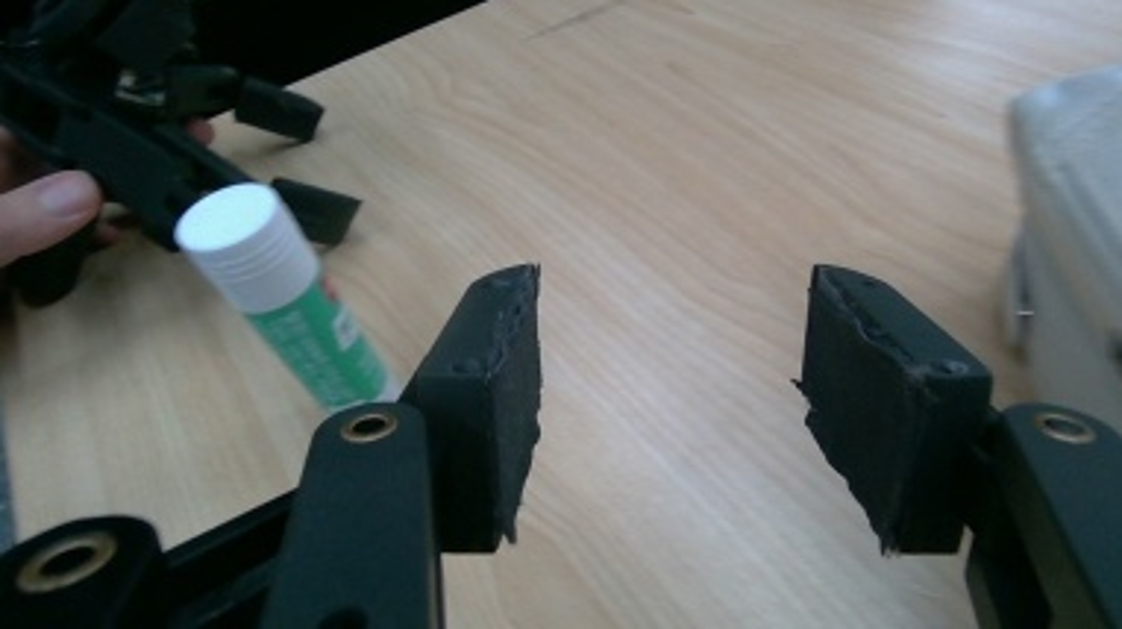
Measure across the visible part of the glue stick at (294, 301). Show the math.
Real span ≈ 2.3 cm
Endpoints: (259, 331), (324, 276)
Apparent span = √((324 - 259)² + (331 - 276)²) = 85 px
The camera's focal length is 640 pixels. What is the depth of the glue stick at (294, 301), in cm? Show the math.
Distance from the camera = focal length · real span / apparent span = 640 · 2.3 / 85 = 17.3 cm
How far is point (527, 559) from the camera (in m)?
0.192
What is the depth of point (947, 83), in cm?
33.7
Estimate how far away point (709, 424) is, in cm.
21.7
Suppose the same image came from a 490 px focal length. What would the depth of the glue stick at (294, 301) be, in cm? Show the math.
Distance from the camera = focal length · real span / apparent span = 490 · 2.3 / 85 = 13.3 cm
